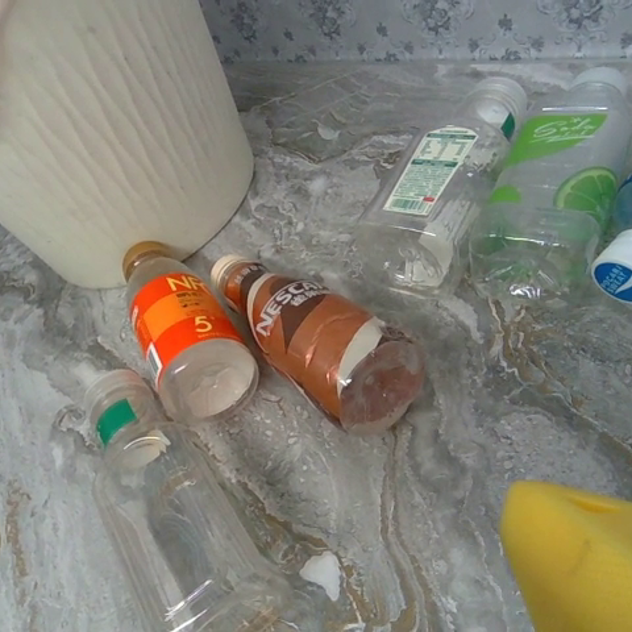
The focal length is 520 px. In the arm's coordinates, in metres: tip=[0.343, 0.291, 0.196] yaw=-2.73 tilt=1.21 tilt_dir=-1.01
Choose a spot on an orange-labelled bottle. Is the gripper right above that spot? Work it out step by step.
Orange-labelled bottle: pixel (183, 336)
Where the gripper would land: below the image
Error right in the image ~ -0.078 m
Error up in the image ~ 0.148 m
Image right, in the arm's axes = (cos(yaw), sin(yaw)) = (cos(-2.73), sin(-2.73)) = (-0.916, -0.400)
Image up, in the arm's axes = (-sin(yaw), cos(yaw)) = (0.400, -0.916)
Move = error right * image right + error up * image up = -0.078 * (-0.916, -0.400) + 0.148 * (0.400, -0.916) = (0.131, -0.104) m
Target = tip + move = (0.343, 0.291) + (0.131, -0.104) = (0.474, 0.187) m
Length of the move = sqrt(0.131**2 + (-0.104)**2) = 0.167 m
Lined up (within 0.02 m)? 0.167 >= 0.02, so no
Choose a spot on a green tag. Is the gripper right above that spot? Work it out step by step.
Green tag: pixel (116, 421)
Where the gripper would land: below the image
Error right in the image ~ -0.126 m
Error up in the image ~ 0.113 m
Image right, in the arm's axes = (cos(yaw), sin(yaw)) = (cos(-2.73), sin(-2.73)) = (-0.916, -0.400)
Image up, in the arm's axes = (-sin(yaw), cos(yaw)) = (0.400, -0.916)
Move = error right * image right + error up * image up = -0.126 * (-0.916, -0.400) + 0.113 * (0.400, -0.916) = (0.161, -0.053) m
Target = tip + move = (0.343, 0.291) + (0.161, -0.053) = (0.504, 0.238) m
Length of the move = sqrt(0.161**2 + (-0.053)**2) = 0.169 m
Lined up (within 0.02 m)? 0.169 >= 0.02, so no
